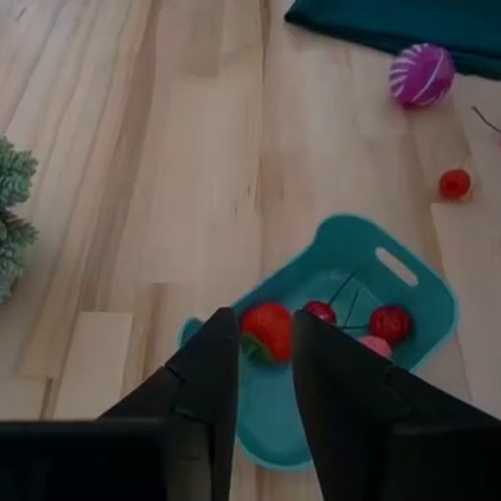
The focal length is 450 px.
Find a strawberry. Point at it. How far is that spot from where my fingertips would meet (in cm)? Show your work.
Where the fingertips would meet: pixel (263, 334), depth ≈ 11.0 cm
Strawberry: pixel (263, 341), depth ≈ 29.3 cm
Ahead = object depth - fingertip depth = 29.3 - 11.0 = 18.3 cm
Right of the fingertips ≈ 1.7 cm
Down from the fingertips ≈ 3.7 cm
Straight-line distance = √(ahead² + right² + down²) = √(18.3² + 1.7² + 3.7²) = 18.7 cm
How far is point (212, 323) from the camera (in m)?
0.10
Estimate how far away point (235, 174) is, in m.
0.40
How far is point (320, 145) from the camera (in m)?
0.41
